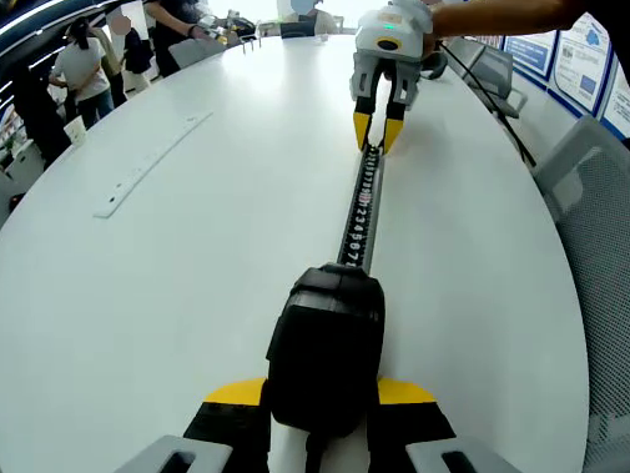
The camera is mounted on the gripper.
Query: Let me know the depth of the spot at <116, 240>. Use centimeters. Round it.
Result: Close to 26 centimeters.
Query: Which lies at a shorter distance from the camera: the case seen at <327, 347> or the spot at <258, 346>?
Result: Going with the case seen at <327, 347>.
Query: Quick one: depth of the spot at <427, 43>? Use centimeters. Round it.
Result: Roughly 24 centimeters.
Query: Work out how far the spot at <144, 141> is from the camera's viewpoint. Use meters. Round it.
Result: Somewhere near 0.43 meters.
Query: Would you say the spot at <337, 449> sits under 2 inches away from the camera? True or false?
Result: False
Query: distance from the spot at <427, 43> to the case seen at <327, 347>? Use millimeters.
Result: Best guess: 354 millimeters.
